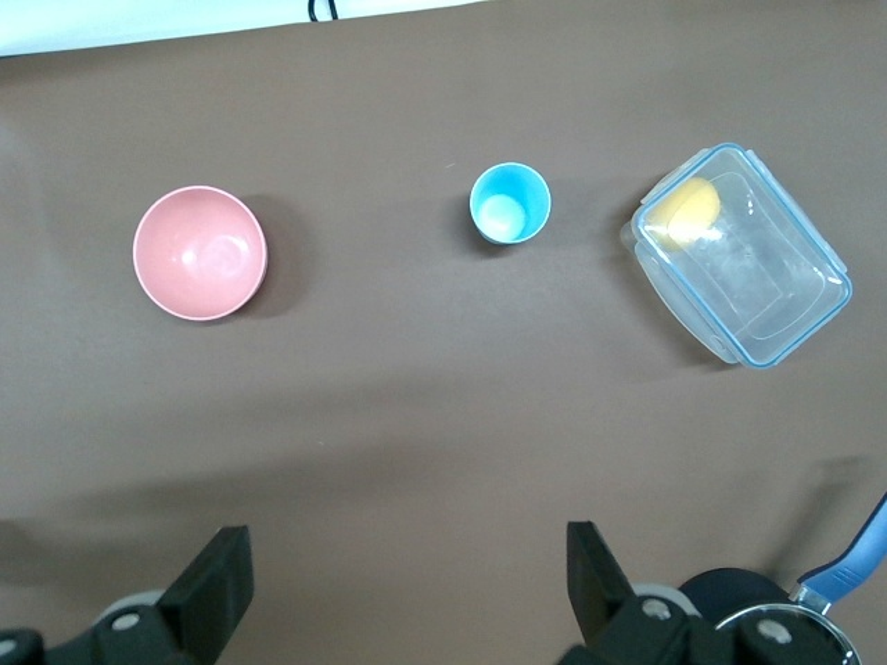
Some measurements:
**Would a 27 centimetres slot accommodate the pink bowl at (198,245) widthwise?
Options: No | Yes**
Yes

